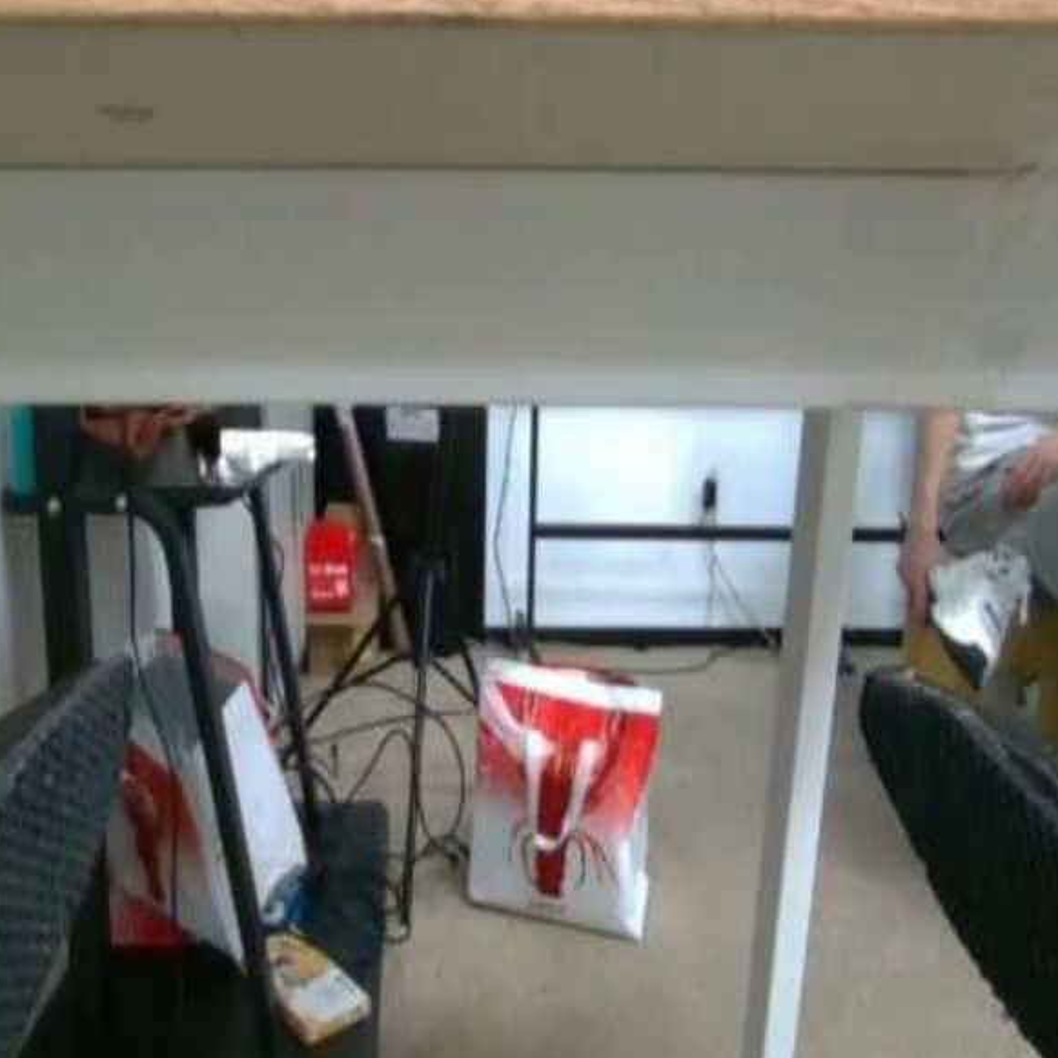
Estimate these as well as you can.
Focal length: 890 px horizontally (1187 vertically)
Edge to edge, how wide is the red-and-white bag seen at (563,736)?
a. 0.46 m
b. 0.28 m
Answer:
b. 0.28 m
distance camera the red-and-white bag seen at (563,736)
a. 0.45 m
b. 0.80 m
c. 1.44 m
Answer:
c. 1.44 m
